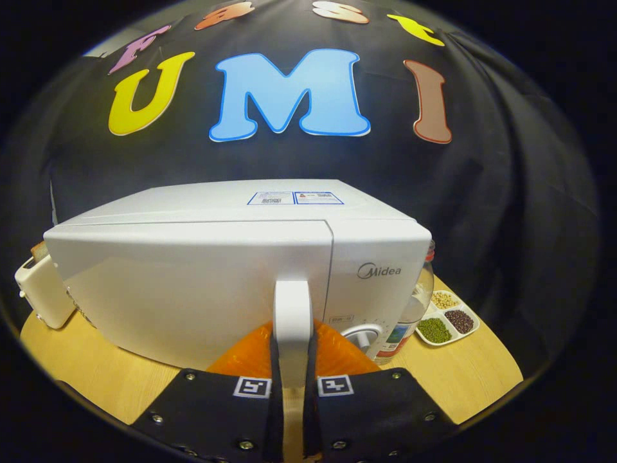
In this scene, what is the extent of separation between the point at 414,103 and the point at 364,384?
0.593 metres

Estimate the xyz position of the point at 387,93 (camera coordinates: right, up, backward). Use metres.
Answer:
(0.195, 0.376, -0.367)

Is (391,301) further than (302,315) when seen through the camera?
Yes

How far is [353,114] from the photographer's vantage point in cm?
38.7

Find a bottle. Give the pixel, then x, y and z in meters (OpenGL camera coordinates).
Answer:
(411, 308), at (0.105, -0.087, -0.182)

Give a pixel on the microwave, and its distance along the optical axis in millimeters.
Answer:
[237,270], 110 millimeters

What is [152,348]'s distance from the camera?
147mm

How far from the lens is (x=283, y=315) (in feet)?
0.327

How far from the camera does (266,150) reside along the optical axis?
0.414 meters

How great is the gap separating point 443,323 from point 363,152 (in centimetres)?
42.6

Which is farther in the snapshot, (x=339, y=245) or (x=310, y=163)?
(x=310, y=163)

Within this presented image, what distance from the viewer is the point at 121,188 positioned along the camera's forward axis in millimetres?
417

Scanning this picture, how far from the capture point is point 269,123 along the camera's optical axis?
38.7 cm

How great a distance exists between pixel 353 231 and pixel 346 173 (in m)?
0.363

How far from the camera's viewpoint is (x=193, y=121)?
37.9 centimetres

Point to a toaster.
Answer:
[45, 290]

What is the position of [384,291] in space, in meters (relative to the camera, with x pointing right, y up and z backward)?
(0.051, -0.045, -0.128)

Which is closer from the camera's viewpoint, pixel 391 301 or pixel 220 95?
pixel 391 301

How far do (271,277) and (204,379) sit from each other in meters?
0.072

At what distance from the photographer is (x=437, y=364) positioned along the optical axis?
0.208 meters
